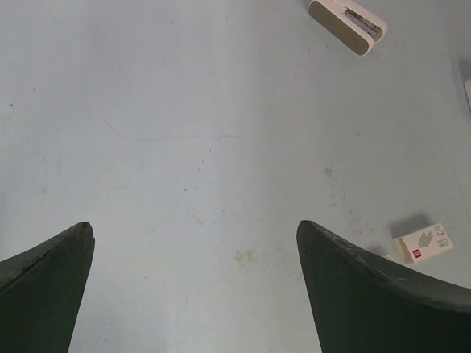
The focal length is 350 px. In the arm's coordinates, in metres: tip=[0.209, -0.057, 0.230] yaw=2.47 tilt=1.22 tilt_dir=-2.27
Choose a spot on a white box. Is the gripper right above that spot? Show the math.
White box: pixel (427, 242)
Where the gripper would land: (180, 275)
Offset right in the image ≈ 0.274 m
Offset up in the image ≈ 0.033 m
Image right, in the arm's axes = (cos(yaw), sin(yaw)) = (cos(2.47), sin(2.47)) = (-0.783, 0.622)
Image up, in the arm's axes = (-sin(yaw), cos(yaw)) = (-0.622, -0.783)
Move = offset right × image right + offset up × image up = 0.274 × (-0.783, 0.622) + 0.033 × (-0.622, -0.783) = (-0.235, 0.145) m
Target = tip + move = (0.209, -0.057) + (-0.235, 0.145) = (-0.026, 0.088) m
Distance to move = √((-0.235)² + 0.145²) = 0.276 m
Lined up (within 0.02 m)? 0.276 ≥ 0.02, so no
